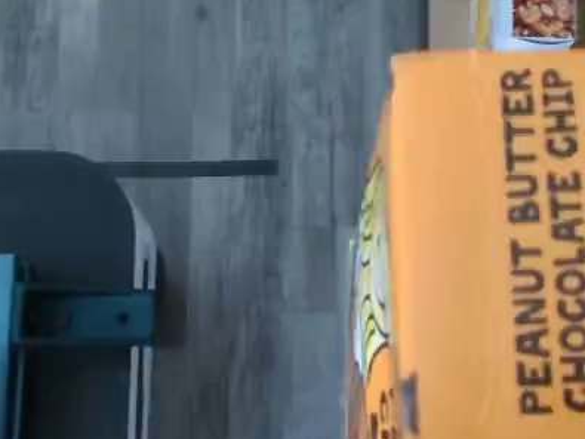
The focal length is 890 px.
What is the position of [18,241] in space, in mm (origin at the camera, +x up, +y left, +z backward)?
(-17, 218, -719)

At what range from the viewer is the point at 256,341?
1.013 m

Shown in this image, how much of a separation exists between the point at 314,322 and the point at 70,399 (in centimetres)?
38.0

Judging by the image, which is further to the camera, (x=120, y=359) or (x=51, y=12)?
(x=51, y=12)

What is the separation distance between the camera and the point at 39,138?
1.079m

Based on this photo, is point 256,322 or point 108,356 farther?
point 256,322

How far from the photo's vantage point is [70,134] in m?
1.078

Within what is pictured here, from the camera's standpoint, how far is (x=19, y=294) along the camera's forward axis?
25.72 inches

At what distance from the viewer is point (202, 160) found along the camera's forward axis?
1.063 metres

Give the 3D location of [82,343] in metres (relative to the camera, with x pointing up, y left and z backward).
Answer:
(-0.092, 0.156, -0.668)

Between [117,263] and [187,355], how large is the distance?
1.075 feet

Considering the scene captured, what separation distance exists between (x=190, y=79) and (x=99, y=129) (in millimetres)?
124

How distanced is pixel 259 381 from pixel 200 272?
0.143m

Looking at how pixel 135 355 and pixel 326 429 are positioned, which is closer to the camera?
pixel 135 355

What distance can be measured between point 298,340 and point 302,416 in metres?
0.084

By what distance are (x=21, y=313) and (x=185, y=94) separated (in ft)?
1.590

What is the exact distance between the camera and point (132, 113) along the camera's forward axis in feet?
3.546

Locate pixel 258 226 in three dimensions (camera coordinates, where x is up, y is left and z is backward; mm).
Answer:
(-8, 40, -1043)

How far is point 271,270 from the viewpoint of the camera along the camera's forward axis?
1030 mm

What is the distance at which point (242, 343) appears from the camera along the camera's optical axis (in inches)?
39.89

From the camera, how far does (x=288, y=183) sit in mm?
1053
